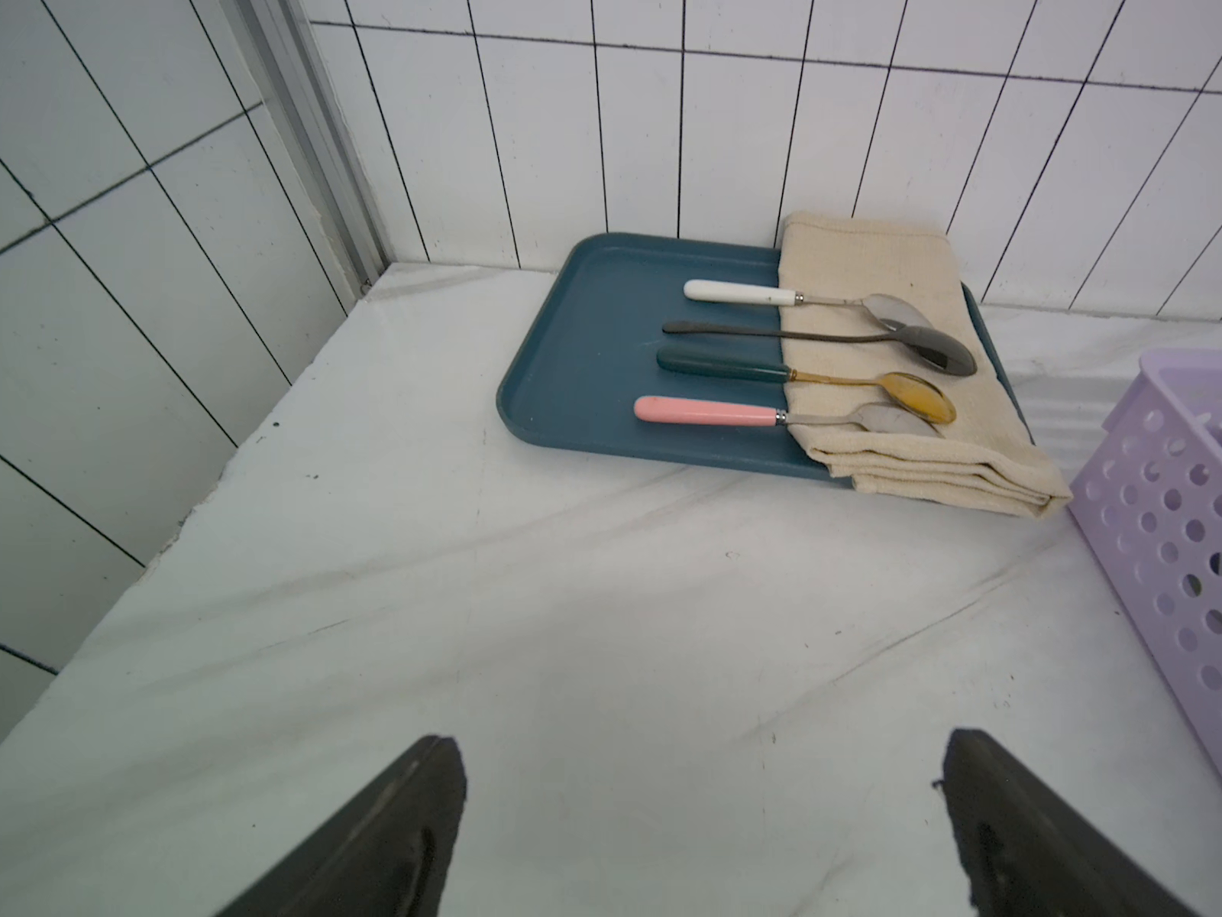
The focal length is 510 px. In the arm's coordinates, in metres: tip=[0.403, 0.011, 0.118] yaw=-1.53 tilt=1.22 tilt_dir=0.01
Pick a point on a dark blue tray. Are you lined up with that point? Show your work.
Dark blue tray: pixel (580, 355)
Where the gripper would land if it went straight down: (663, 849)
Offset right in the image ≈ -0.059 m
Offset up in the image ≈ 0.245 m
Image right, in the arm's axes = (cos(yaw), sin(yaw)) = (cos(-1.53), sin(-1.53)) = (0.041, -0.999)
Image up, in the arm's axes = (-sin(yaw), cos(yaw)) = (0.999, 0.041)
Move = offset right · image right + offset up · image up = -0.059 · (0.041, -0.999) + 0.245 · (0.999, 0.041) = (0.242, 0.069) m
New position = tip + move = (0.403, 0.011) + (0.242, 0.069) = (0.645, 0.080) m
Distance to move = √(0.242² + 0.069²) = 0.252 m
Lined up (within 0.02 m)? 0.252 ≥ 0.02, so no
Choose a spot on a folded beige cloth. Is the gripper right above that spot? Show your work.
Folded beige cloth: pixel (880, 263)
Where the gripper would land if it went straight down: (663, 849)
Offset right in the image ≈ 0.155 m
Offset up in the image ≈ 0.336 m
Image right, in the arm's axes = (cos(yaw), sin(yaw)) = (cos(-1.53), sin(-1.53)) = (0.041, -0.999)
Image up, in the arm's axes = (-sin(yaw), cos(yaw)) = (0.999, 0.041)
Move = offset right · image right + offset up · image up = 0.155 · (0.041, -0.999) + 0.336 · (0.999, 0.041) = (0.342, -0.141) m
New position = tip + move = (0.403, 0.011) + (0.342, -0.141) = (0.745, -0.130) m
Distance to move = √(0.342² + (-0.141)²) = 0.370 m
Lined up (within 0.02 m)? 0.370 ≥ 0.02, so no
